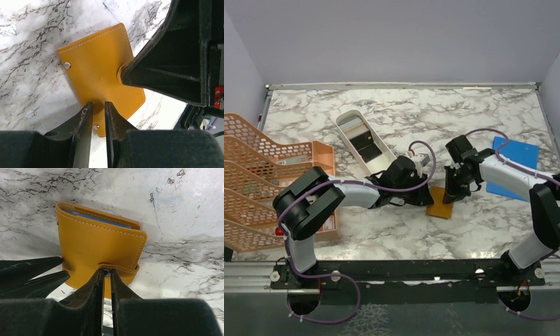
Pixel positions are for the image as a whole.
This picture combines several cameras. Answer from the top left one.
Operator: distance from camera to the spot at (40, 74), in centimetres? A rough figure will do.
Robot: 13 centimetres
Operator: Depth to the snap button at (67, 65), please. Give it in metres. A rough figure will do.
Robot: 0.14 metres
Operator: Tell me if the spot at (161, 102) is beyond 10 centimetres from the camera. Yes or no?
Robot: yes
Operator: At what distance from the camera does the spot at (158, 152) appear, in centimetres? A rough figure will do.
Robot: 3 centimetres
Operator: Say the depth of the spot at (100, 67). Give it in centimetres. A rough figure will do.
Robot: 16 centimetres
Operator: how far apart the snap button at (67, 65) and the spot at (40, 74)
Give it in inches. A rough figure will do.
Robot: 1 inch
